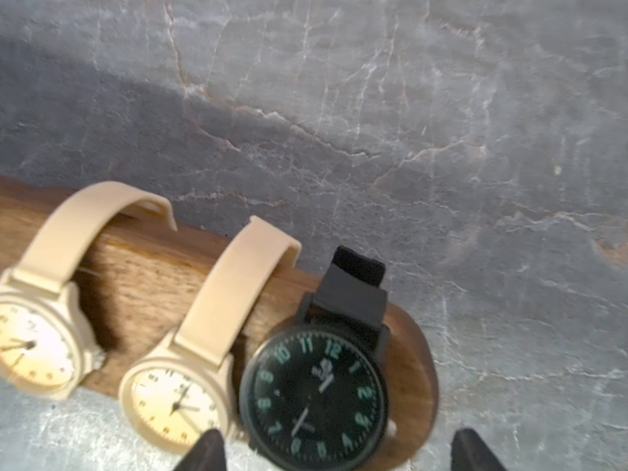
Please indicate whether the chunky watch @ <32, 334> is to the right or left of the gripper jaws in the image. left
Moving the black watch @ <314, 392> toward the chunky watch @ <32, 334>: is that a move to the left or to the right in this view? left
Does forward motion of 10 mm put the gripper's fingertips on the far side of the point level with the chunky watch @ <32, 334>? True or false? false
